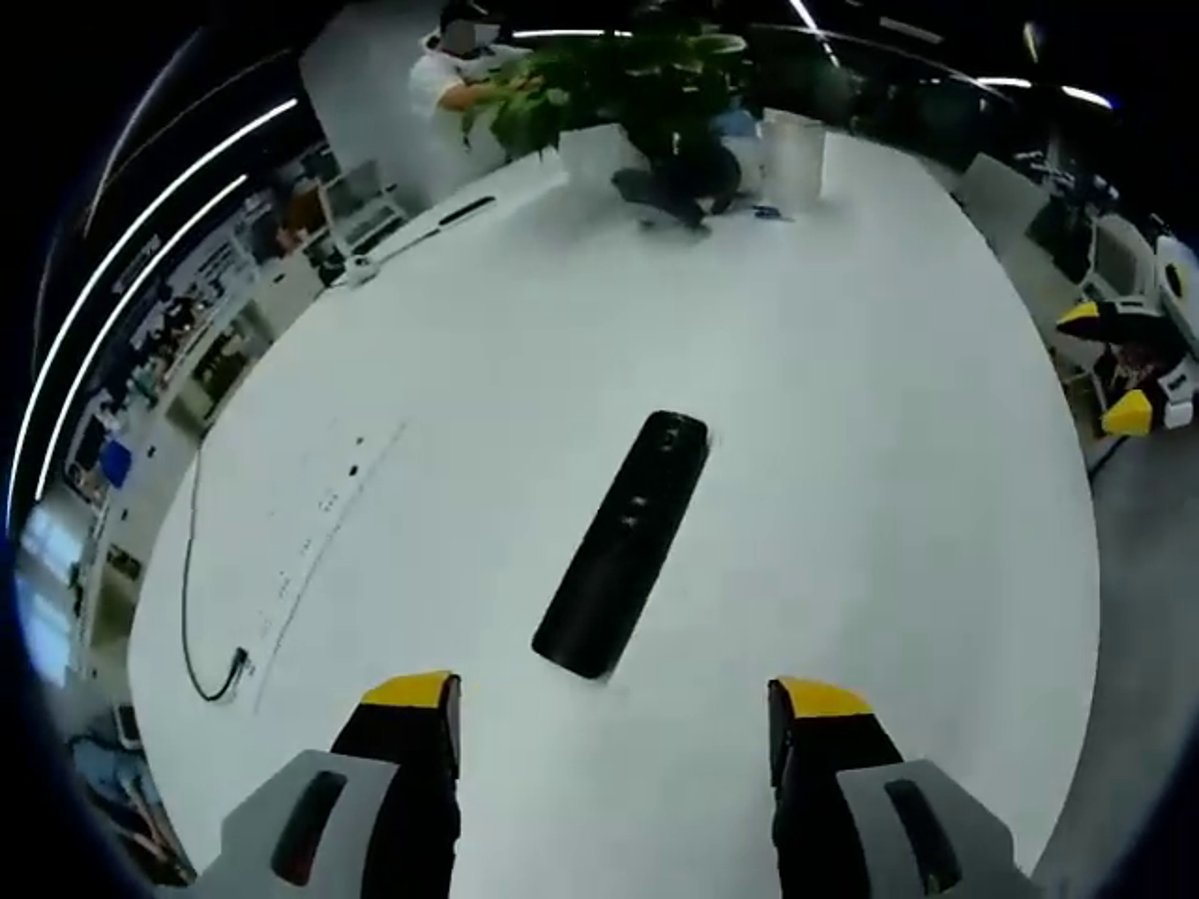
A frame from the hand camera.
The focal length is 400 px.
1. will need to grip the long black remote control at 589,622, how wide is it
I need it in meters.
0.042 meters.
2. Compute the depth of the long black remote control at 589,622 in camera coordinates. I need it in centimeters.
18.2 centimeters.
